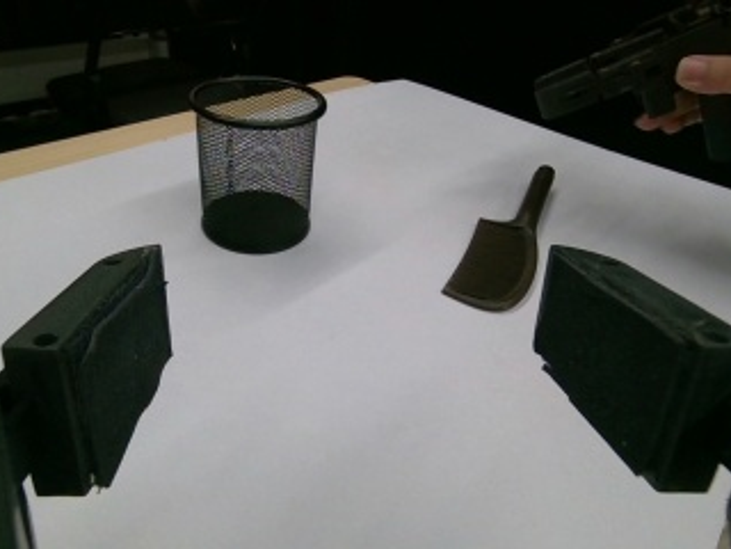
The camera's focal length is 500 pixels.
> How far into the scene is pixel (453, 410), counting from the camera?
Looks like 10.6 inches.
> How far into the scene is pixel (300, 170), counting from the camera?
Looks like 13.0 inches.
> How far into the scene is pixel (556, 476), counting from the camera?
Looks like 9.8 inches.
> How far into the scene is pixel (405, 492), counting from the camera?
Looks like 9.0 inches.
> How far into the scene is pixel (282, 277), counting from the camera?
Looks like 13.2 inches.
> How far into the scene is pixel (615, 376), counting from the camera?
Looks like 3.5 inches.
